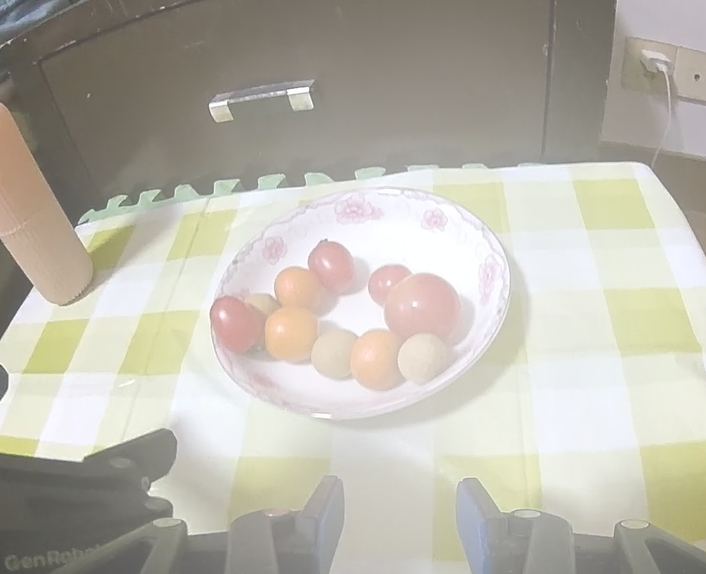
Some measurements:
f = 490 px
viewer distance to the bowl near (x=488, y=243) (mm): 304
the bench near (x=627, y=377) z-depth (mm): 254
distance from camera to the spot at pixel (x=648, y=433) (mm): 228
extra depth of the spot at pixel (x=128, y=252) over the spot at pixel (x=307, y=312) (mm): 136
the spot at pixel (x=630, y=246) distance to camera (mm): 318
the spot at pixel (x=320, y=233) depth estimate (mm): 364
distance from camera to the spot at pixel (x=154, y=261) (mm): 411
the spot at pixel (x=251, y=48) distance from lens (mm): 372
